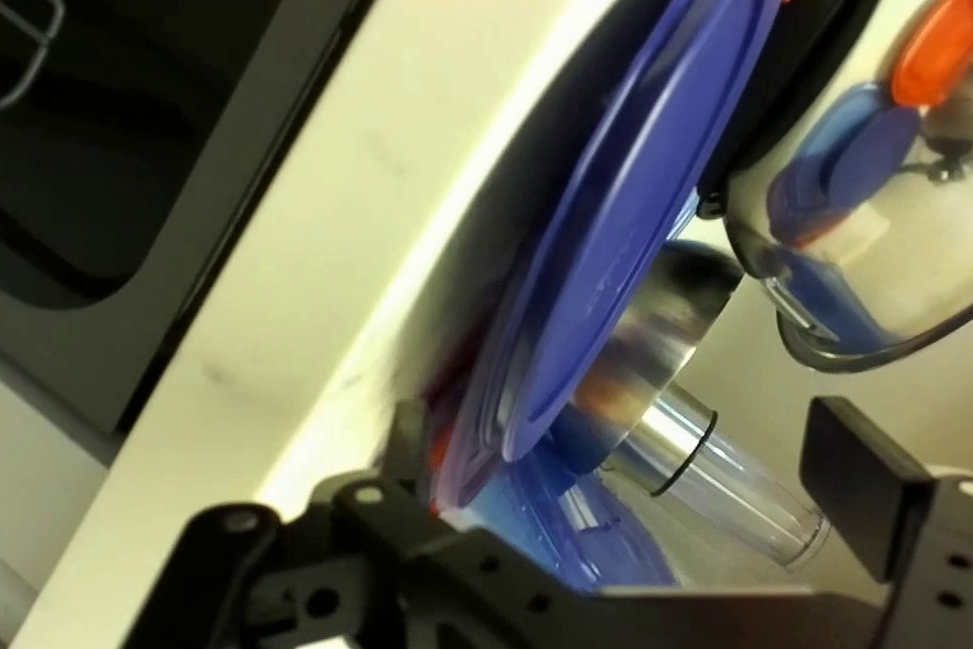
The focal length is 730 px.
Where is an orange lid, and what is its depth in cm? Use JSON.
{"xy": [945, 43], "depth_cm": 32.5}
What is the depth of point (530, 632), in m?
0.080
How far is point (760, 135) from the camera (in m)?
0.383
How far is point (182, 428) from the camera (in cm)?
18.3
